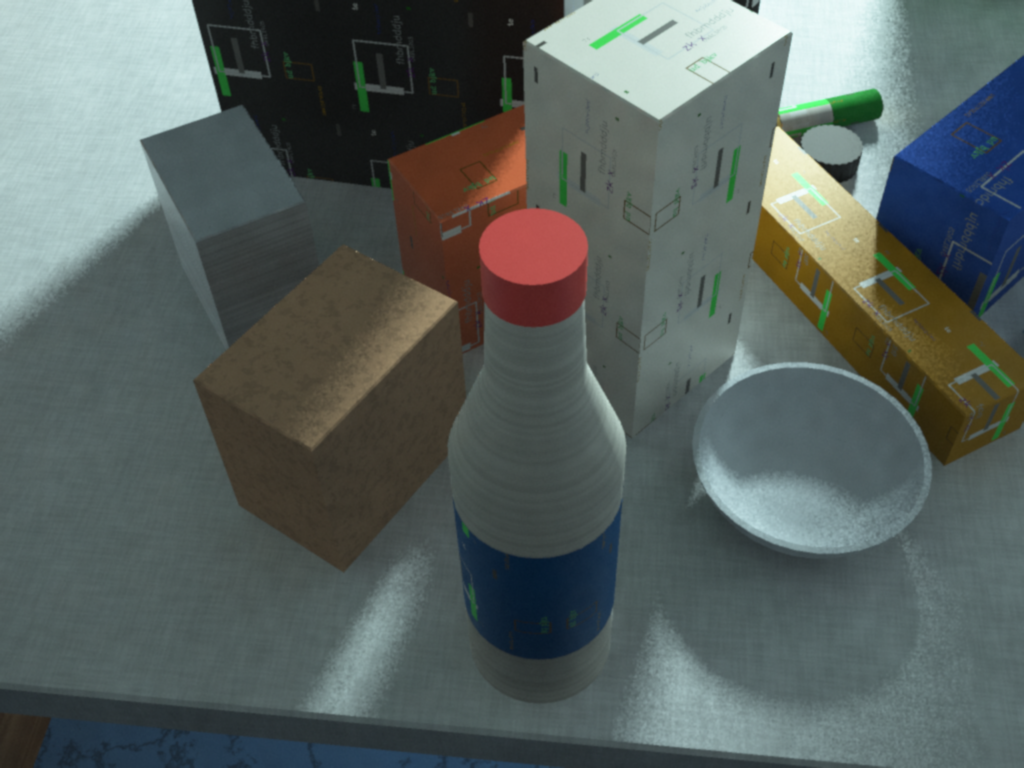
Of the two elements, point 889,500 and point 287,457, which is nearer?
point 287,457

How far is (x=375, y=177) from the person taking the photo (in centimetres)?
68.6

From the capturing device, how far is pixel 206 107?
743 millimetres

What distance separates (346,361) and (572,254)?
18.2cm

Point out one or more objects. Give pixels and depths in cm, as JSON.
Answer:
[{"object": "cap", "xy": [834, 150], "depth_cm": 68.0}]

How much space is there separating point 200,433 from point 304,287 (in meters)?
0.114

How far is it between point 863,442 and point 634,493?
109mm

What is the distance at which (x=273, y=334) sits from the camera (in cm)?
49.7

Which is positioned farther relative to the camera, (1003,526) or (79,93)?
(79,93)

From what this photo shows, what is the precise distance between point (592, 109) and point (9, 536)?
32.8 centimetres

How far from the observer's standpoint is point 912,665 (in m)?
0.496

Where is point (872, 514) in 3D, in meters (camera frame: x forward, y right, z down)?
(0.534, 0.161, 0.058)

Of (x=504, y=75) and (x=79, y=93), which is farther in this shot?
(x=79, y=93)

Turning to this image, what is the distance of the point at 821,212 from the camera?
613 millimetres

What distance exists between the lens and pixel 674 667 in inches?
19.62

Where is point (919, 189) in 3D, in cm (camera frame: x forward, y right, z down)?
(58.1, 19.8, -9.4)

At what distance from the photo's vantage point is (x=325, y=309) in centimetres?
50.5

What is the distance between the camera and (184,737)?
4.085 ft
